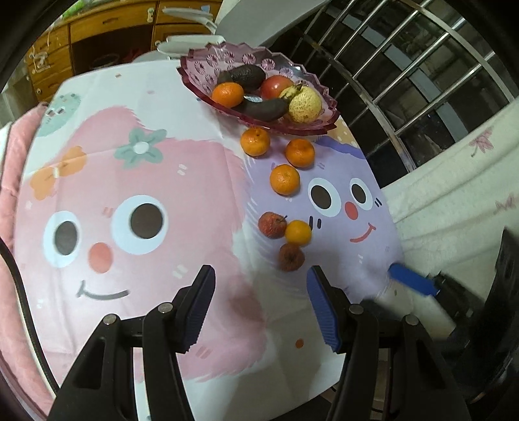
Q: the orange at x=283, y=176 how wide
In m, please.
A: 0.039 m
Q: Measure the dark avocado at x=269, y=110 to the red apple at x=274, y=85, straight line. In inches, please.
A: 3.0 in
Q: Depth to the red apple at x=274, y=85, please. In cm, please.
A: 27.7 cm
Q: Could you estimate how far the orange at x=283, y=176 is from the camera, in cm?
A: 24.5 cm
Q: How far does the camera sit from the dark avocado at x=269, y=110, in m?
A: 0.251 m
